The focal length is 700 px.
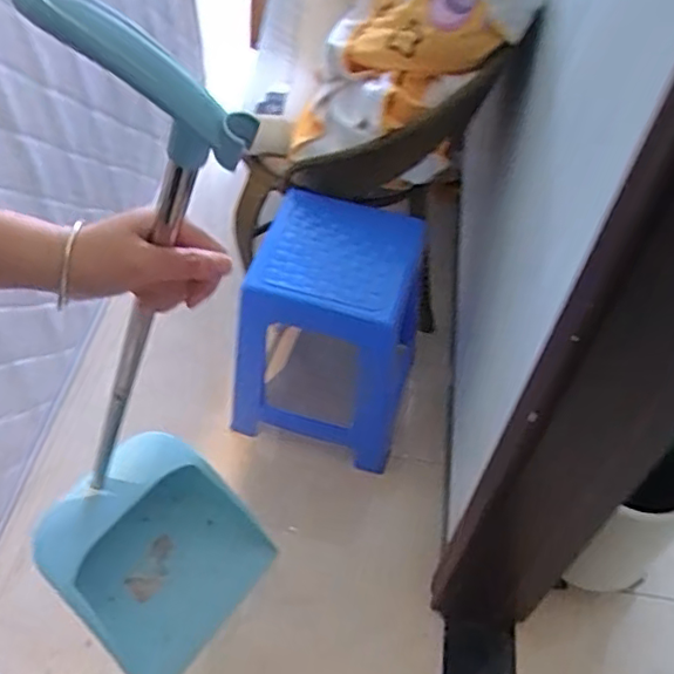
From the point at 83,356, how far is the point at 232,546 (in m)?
0.795

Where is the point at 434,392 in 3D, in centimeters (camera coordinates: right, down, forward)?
(26.6, 15.1, 191.3)

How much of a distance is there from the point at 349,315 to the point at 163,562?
1.617ft

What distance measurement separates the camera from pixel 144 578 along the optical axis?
0.989 metres

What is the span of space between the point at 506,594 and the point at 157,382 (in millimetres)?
901

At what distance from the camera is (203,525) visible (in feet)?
3.444

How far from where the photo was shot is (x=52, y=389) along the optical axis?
60.17 inches

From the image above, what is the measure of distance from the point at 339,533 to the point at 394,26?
44.72 inches

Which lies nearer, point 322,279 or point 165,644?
point 165,644

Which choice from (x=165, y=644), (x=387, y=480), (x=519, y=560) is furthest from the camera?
(x=387, y=480)

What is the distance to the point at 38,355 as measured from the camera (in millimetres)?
1440

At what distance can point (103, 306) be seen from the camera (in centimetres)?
164.6

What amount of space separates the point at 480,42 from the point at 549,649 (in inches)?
44.62

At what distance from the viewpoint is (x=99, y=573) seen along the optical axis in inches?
38.42

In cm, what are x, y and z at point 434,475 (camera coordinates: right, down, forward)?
(22.7, 32.3, 163.3)

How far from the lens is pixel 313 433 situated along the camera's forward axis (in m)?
1.467

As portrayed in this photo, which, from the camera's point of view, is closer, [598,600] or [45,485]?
[598,600]

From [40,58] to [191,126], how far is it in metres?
1.108

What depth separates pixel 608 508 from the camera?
99.2 centimetres

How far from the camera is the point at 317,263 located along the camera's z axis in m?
1.265

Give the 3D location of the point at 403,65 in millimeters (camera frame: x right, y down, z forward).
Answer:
(129, -525, 1345)

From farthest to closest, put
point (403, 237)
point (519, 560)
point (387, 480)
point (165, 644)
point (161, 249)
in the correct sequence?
point (387, 480)
point (403, 237)
point (519, 560)
point (165, 644)
point (161, 249)

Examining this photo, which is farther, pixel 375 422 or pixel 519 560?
pixel 375 422
